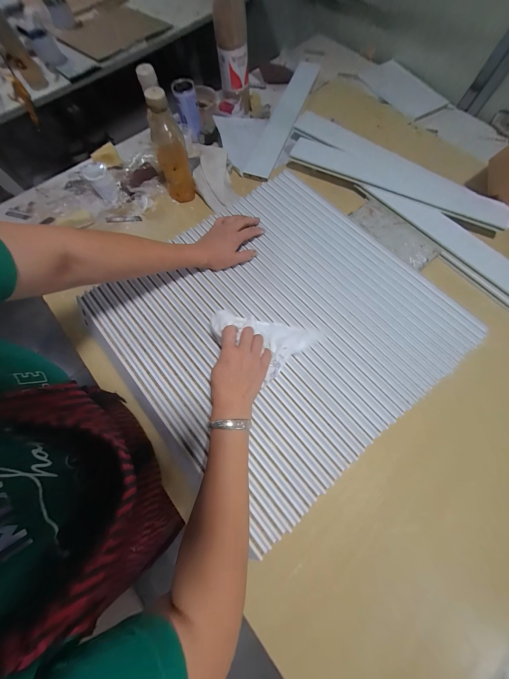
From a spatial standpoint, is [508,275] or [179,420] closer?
[179,420]

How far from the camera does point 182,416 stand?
37.4 cm

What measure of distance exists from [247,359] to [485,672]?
591 mm

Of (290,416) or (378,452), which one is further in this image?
(378,452)

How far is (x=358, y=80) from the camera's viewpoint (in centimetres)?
73.5

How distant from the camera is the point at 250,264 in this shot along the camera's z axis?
0.465 metres

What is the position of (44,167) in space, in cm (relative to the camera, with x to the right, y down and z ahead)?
(-108.3, -88.3, 110.0)

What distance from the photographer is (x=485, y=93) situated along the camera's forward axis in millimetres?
660

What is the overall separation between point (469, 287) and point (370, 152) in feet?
1.445

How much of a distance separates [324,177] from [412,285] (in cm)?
39.9

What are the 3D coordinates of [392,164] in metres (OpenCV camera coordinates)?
(0.375, -0.473, 0.579)

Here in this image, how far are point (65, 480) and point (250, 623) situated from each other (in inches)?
15.26

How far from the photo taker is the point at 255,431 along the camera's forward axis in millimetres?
363

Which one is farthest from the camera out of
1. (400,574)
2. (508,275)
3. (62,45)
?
(62,45)

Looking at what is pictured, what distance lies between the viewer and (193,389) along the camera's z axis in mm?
390

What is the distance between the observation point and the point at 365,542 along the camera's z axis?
368mm

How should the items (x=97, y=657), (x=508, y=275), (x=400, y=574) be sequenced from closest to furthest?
(x=97, y=657) < (x=400, y=574) < (x=508, y=275)

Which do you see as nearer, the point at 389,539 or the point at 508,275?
the point at 389,539

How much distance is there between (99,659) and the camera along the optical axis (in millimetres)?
146

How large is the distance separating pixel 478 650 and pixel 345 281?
62.8cm

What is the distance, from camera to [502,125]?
660 millimetres

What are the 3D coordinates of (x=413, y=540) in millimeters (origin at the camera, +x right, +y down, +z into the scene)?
(272, 344, 366)

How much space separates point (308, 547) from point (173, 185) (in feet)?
2.776
